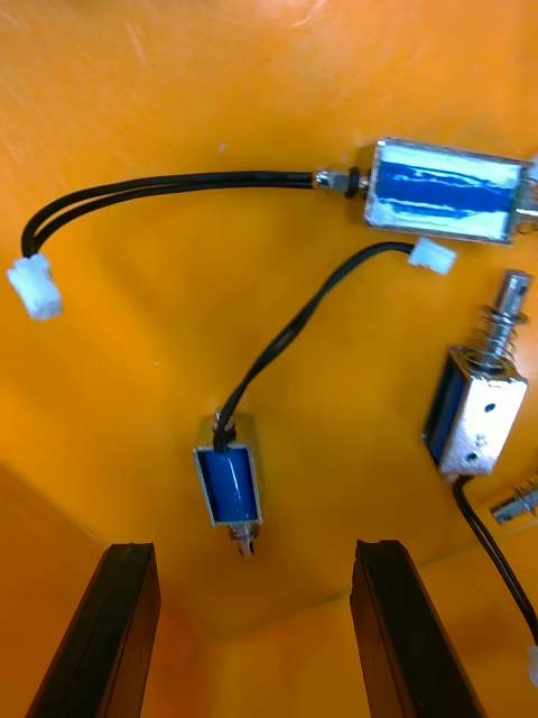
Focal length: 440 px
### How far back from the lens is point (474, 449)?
10.6 centimetres

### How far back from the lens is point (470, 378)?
9.9 centimetres

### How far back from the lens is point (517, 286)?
9.4 centimetres

